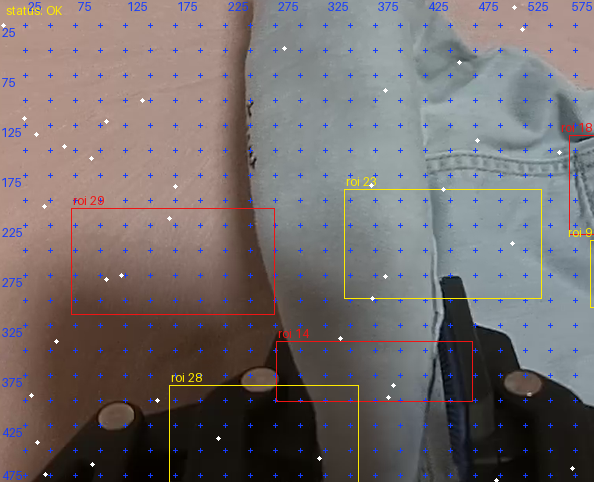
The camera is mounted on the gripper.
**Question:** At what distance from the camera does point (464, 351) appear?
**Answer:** Its depth is about 9.2 centimetres.

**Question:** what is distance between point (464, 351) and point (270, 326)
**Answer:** Looks like 5.5 centimetres.

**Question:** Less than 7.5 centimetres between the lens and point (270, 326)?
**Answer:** Nope.

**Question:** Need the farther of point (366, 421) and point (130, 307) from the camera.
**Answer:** Point (130, 307), I'd say.

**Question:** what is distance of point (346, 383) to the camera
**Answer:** About 9.5 centimetres.

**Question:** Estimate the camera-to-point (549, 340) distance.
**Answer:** About 13.7 centimetres from the camera.

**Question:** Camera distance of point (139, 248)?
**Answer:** Looks like 12.8 centimetres.

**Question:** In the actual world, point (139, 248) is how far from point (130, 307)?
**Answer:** Just about 1.6 centimetres.

